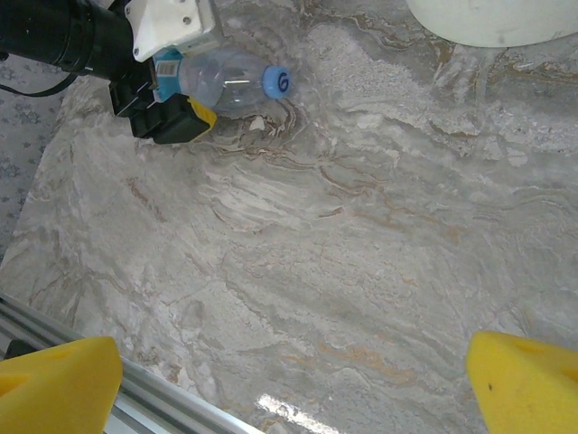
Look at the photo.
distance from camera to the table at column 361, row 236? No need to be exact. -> 298 mm
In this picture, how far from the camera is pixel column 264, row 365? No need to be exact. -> 312 mm
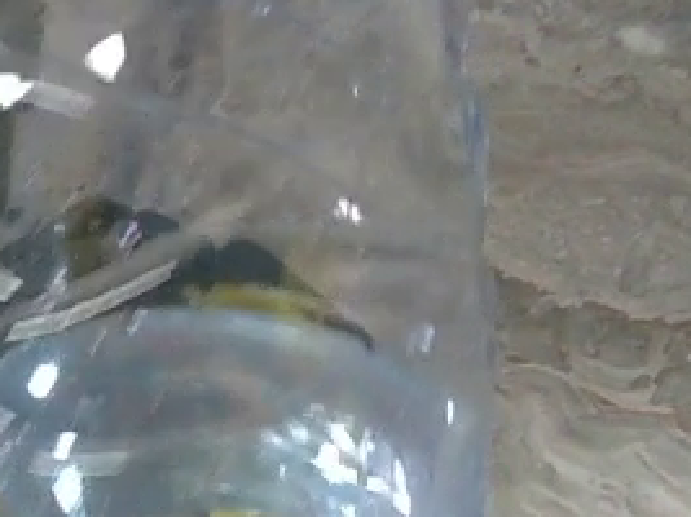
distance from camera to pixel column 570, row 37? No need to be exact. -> 583 mm
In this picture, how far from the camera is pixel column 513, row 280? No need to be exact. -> 530 mm
